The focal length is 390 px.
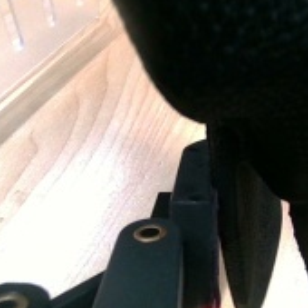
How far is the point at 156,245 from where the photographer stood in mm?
71

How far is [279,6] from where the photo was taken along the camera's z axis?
0.053 meters

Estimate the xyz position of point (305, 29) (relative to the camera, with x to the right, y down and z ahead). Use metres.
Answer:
(0.022, -0.018, 0.055)

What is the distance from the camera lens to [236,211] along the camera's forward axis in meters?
0.080

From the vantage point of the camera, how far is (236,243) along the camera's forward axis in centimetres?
8.3

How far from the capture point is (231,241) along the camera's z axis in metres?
0.083

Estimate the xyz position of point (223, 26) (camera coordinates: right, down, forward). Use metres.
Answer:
(0.010, -0.019, 0.056)

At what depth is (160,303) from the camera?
0.188 feet

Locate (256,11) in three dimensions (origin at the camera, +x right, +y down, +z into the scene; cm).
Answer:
(1.5, -2.0, 5.4)

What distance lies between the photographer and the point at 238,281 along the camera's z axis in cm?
8.7

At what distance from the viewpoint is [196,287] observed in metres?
0.081

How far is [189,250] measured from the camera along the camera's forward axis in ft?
0.259
